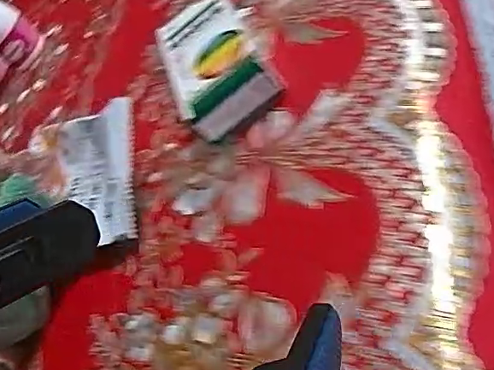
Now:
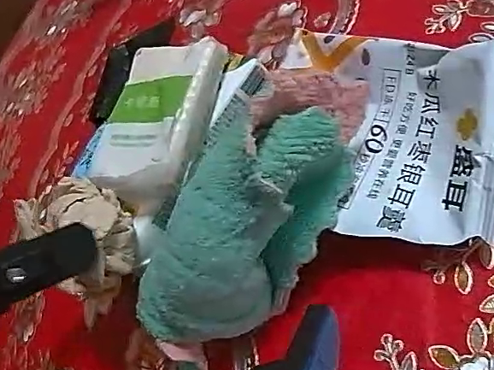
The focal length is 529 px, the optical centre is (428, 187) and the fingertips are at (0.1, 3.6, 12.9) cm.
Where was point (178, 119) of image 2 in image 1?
out of view
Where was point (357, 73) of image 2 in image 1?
[65, 146]
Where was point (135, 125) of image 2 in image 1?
out of view
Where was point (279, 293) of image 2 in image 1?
[40, 304]
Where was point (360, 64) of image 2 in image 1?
[64, 140]
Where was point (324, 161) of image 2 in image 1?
[30, 205]
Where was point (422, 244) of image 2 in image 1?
[97, 248]
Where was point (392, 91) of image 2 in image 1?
[83, 152]
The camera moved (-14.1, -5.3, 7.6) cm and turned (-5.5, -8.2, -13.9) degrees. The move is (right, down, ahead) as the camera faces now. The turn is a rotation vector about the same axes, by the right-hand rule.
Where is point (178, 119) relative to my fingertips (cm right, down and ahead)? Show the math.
Same point in image 1: out of view, so can't triangulate
Depth by eye ≈ 21.3 cm
Right of the camera ≈ -11.0 cm
Down from the camera ≈ -3.0 cm
Offset = (right, down, depth) - fingertips = (-11.0, -3.0, 21.3) - (0.1, 3.6, 12.9) = (-11.1, -6.6, 8.4) cm
If I closed now, would that point be between the fingertips? no
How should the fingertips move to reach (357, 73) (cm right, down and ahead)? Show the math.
Same point in image 1: (65, 146)
Lens distortion: too large to triangulate
Depth by eye ≈ 22.2 cm
Right of the camera = (x - centre x) · depth / focal length = (357 - 428) · 22.2 / 529 = -3.0 cm
Down from the camera = (y - centre y) · depth / focal length = (73 - 187) · 22.2 / 529 = -4.8 cm
Offset = (right, down, depth) - fingertips = (-3.0, -4.8, 22.2) - (0.1, 3.6, 12.9) = (-3.1, -8.4, 9.3) cm
If I closed now, would that point be between the fingertips? no
